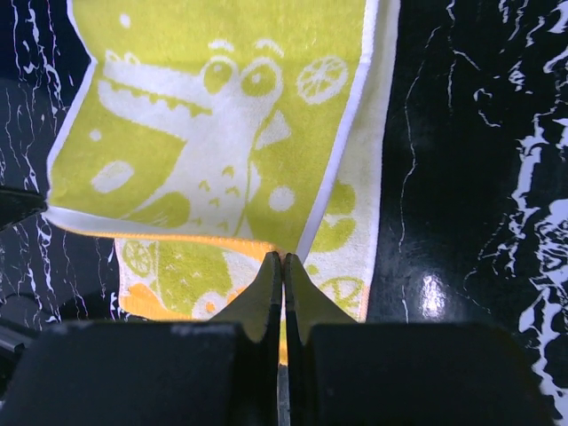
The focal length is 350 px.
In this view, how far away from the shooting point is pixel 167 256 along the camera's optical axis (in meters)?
0.305

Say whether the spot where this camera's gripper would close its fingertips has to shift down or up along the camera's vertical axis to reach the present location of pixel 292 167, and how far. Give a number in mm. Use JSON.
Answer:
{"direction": "up", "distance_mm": 51}

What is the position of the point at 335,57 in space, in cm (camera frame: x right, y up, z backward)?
(3.0, 9.8, -21.1)

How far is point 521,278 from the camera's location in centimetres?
19.7

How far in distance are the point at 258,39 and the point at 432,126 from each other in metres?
0.123

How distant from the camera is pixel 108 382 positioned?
0.102ft

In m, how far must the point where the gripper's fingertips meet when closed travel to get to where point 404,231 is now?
0.103

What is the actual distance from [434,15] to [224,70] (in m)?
0.134

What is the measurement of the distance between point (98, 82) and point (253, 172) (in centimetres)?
16.1

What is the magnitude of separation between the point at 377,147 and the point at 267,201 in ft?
0.256

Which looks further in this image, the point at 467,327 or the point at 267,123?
the point at 267,123

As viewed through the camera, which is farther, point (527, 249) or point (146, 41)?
point (146, 41)

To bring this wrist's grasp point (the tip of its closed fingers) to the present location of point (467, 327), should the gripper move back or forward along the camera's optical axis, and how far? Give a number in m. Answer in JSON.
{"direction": "back", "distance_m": 0.115}

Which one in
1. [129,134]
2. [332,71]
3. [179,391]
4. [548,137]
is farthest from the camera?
[129,134]

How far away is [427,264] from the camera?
21.7 cm

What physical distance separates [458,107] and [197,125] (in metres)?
0.171

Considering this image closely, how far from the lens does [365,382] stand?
3.1 cm

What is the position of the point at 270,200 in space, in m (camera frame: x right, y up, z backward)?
(-0.011, 0.011, -0.229)

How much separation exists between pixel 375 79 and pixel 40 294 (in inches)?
17.34

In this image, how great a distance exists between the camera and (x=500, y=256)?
19.9 centimetres

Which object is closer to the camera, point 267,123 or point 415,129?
point 415,129

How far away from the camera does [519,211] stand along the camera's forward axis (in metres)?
0.191

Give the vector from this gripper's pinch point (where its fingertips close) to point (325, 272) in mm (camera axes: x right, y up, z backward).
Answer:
(29, -20, -98)

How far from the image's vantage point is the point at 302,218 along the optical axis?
217 millimetres

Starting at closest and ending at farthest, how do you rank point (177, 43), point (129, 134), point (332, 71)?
point (332, 71)
point (177, 43)
point (129, 134)

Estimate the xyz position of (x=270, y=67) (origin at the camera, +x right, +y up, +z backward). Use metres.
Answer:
(-0.011, 0.097, -0.227)

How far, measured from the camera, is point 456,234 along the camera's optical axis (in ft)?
0.678
